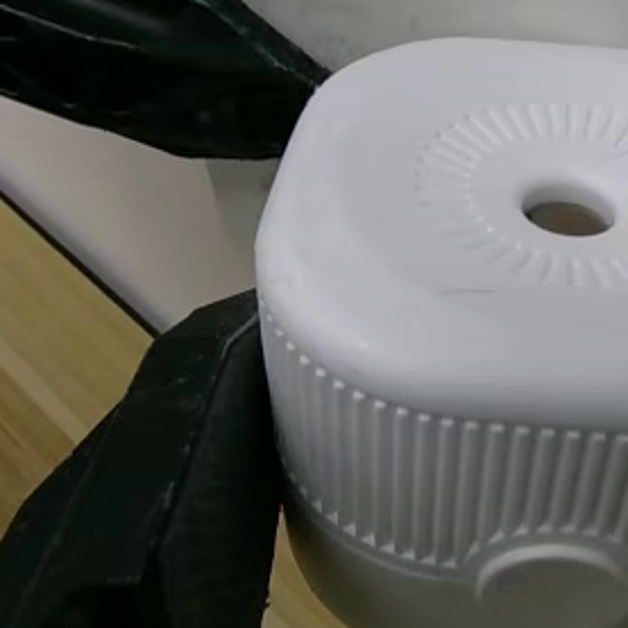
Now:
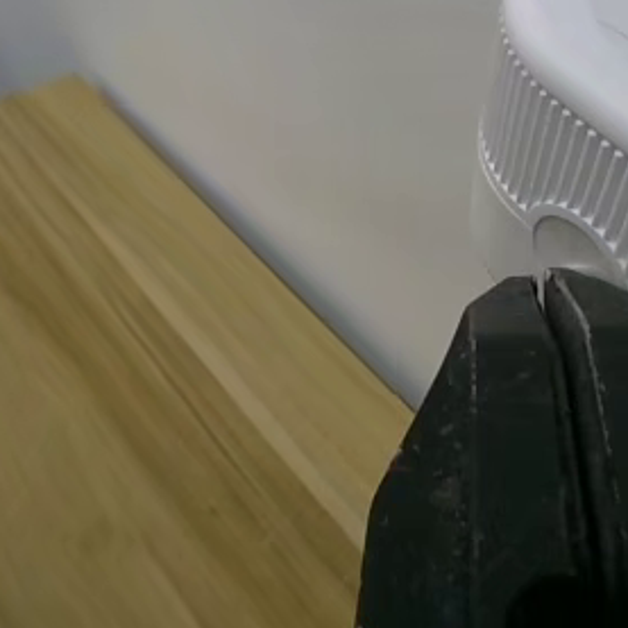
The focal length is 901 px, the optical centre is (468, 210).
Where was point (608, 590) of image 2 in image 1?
on the gripper
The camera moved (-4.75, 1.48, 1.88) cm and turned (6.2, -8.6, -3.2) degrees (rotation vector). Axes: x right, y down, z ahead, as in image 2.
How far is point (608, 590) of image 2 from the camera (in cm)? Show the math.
Same point in image 1: it moves with the camera, so can't triangulate
Depth by eye ≈ 6.0 cm
